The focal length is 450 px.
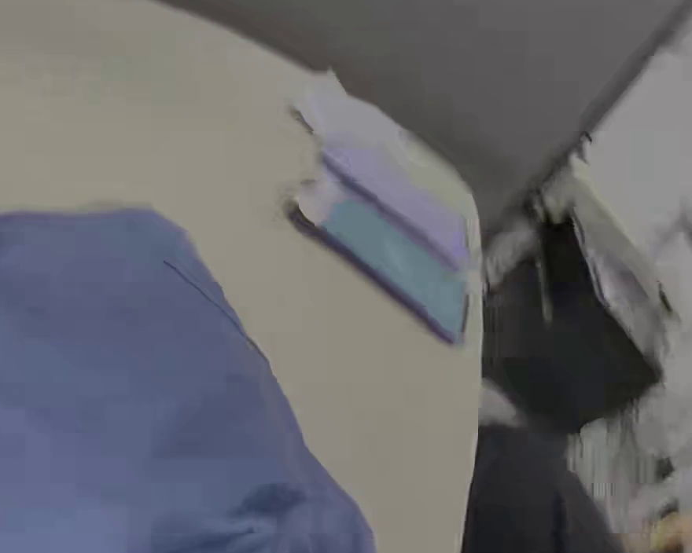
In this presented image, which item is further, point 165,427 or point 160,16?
point 160,16

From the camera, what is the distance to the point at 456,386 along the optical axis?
30.5cm

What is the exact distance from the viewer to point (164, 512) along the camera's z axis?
0.143 m

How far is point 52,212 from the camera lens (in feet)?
0.681

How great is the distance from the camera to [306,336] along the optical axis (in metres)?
0.252

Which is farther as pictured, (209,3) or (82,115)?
(209,3)

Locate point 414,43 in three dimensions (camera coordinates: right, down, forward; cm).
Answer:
(9.6, -28.4, 51.2)

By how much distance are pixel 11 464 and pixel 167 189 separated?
0.641 feet

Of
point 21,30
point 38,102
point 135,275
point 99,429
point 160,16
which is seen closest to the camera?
point 99,429

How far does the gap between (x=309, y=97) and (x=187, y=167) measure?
0.730ft

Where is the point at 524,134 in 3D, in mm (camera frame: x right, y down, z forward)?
(232, -186, 544)

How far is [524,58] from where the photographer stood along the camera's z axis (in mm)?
486

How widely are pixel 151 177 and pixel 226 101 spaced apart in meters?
0.165

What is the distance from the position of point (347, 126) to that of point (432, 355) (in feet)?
0.828

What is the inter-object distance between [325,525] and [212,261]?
0.155 meters

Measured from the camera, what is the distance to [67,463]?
135mm

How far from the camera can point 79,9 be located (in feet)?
1.430

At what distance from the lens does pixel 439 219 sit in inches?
16.53

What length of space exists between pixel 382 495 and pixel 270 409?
0.075 meters

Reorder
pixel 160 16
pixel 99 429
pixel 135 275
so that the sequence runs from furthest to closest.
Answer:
pixel 160 16 → pixel 135 275 → pixel 99 429

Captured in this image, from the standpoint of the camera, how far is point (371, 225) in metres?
0.351

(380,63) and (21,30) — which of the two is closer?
(21,30)

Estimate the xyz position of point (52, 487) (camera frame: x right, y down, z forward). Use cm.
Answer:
(-10.6, 7.5, 12.5)
